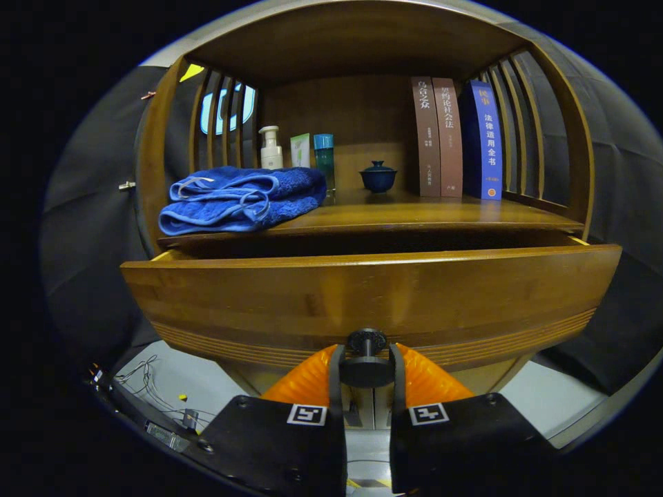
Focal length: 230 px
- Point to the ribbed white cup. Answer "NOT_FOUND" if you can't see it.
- NOT_FOUND
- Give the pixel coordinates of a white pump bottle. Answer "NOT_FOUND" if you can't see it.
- (x=271, y=148)
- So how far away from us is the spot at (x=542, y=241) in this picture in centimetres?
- 15.6 centimeters
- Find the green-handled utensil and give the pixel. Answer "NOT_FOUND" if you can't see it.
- NOT_FOUND
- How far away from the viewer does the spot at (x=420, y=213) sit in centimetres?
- 20.7 centimeters
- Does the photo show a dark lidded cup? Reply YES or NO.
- YES
